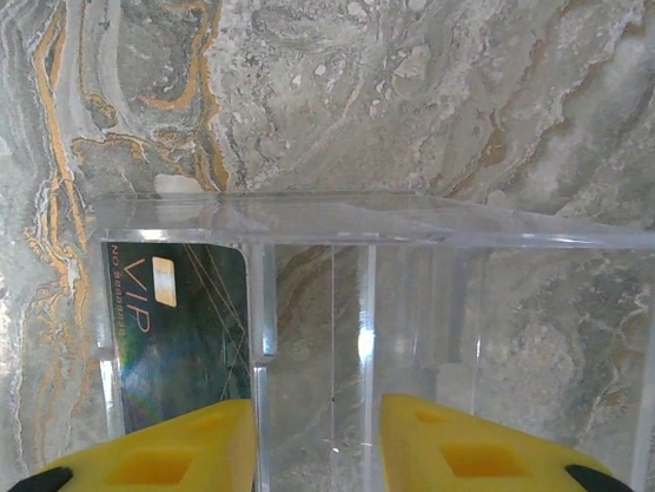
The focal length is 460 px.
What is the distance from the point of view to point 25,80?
4.60 inches

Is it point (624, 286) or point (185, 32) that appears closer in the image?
point (185, 32)

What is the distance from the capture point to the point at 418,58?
12.7 centimetres

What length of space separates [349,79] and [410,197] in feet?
0.123

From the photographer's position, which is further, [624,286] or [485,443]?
[624,286]

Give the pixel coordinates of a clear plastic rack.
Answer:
(462,312)

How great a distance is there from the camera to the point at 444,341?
14.5 cm

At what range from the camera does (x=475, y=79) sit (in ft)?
0.426

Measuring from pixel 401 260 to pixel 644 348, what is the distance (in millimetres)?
88

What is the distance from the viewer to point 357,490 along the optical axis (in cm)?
15.2

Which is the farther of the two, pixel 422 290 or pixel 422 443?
pixel 422 290

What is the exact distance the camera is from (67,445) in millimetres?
138

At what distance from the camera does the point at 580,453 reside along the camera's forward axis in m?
0.066

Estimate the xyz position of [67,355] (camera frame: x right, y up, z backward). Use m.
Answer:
(-0.077, -0.032, -0.133)

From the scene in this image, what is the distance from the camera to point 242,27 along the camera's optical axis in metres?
0.120

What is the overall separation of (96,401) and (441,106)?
5.27 inches

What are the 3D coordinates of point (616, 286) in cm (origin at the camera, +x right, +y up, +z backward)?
(9.1, -1.3, -14.8)
